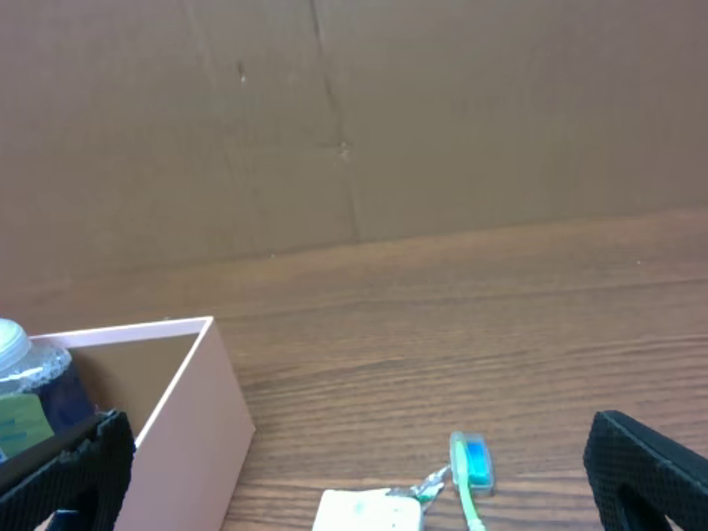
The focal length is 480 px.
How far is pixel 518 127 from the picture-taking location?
1.813ft

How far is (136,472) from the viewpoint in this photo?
0.213 metres

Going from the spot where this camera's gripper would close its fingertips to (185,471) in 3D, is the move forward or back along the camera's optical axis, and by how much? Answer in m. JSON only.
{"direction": "forward", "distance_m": 0.159}

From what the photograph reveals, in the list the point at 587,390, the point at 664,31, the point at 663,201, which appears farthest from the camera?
the point at 663,201

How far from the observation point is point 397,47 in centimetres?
52.9

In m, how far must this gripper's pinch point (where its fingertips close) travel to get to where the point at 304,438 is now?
0.270

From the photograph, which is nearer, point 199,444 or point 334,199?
point 199,444

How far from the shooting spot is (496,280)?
49.4 cm

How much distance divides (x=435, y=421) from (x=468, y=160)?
0.345 meters

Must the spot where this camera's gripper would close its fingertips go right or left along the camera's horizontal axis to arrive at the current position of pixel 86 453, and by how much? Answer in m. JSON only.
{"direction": "left", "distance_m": 0.045}

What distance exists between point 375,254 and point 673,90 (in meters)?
0.376

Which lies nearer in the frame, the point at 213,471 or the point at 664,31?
the point at 213,471

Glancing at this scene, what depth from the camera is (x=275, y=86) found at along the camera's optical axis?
56.4 cm

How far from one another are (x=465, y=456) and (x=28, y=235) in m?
0.705

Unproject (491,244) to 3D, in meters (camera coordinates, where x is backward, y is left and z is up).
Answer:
(-0.573, -0.165, 0.026)

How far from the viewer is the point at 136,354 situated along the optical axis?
13.27 inches

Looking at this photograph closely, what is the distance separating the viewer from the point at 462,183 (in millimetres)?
591

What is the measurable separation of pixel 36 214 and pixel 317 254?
16.44 inches

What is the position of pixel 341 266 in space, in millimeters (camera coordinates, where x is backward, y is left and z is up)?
(-593, 15, -1)

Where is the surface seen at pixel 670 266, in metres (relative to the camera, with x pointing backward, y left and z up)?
(-0.461, -0.306, -0.001)

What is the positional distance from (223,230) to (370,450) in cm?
42.3

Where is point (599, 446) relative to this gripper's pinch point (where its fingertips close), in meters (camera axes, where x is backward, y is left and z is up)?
(0.005, -0.047, 0.000)

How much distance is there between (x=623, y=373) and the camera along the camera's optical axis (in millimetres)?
347

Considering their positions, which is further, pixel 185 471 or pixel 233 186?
pixel 233 186

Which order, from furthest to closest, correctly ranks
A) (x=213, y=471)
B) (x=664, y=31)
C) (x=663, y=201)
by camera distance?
(x=663, y=201), (x=664, y=31), (x=213, y=471)

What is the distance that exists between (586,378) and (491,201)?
296 millimetres

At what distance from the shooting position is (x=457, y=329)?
17.02 inches
